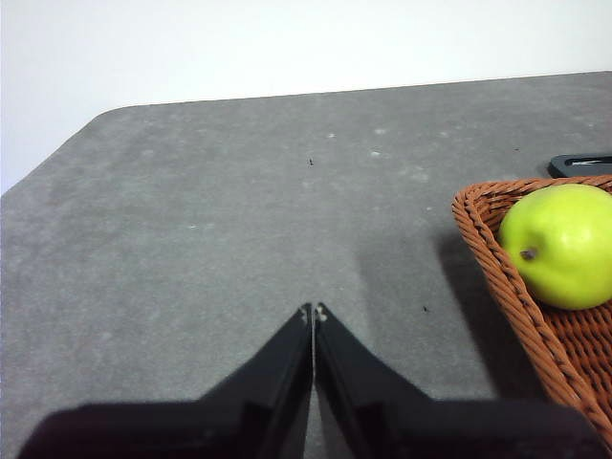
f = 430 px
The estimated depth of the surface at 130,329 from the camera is 30 cm.
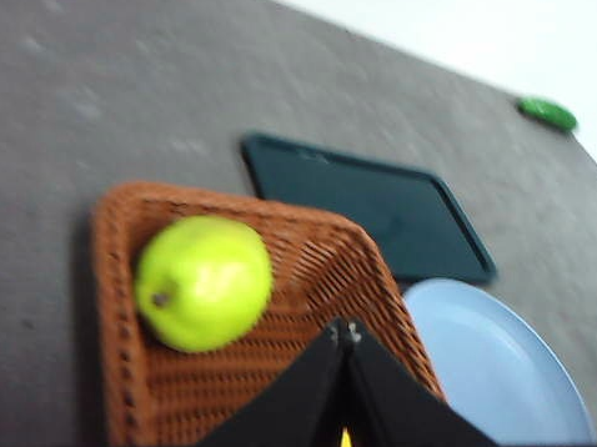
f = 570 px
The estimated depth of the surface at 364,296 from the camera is 39 cm.
